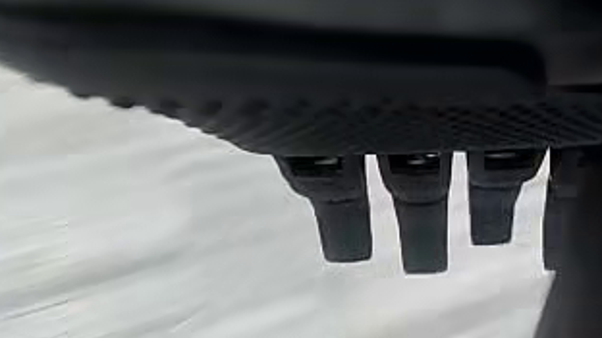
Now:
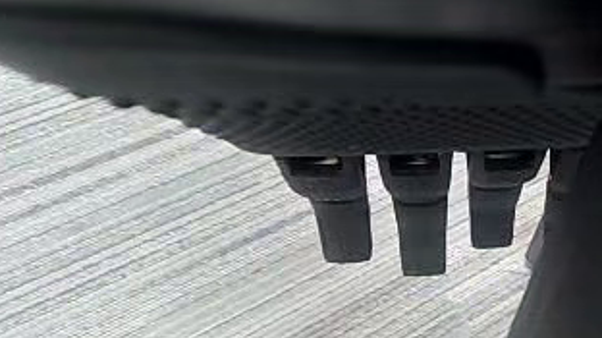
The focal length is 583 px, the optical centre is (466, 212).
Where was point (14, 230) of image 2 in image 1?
hidden
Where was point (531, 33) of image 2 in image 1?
on the gripper
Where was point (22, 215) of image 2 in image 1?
hidden
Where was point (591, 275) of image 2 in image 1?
on the gripper
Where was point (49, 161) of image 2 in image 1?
hidden
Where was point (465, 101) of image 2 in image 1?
on the gripper
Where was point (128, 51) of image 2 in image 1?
on the gripper
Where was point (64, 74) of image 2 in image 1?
on the gripper
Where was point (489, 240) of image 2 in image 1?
on the gripper
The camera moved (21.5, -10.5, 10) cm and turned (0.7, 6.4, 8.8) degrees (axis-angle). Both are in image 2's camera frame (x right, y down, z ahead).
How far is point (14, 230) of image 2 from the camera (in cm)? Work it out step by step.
Same point in image 1: hidden, so can't triangulate
Estimated depth ~ 53.6 cm
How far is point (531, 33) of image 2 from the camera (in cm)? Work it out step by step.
Same point in image 1: it moves with the camera, so can't triangulate
Estimated depth ~ 6.1 cm
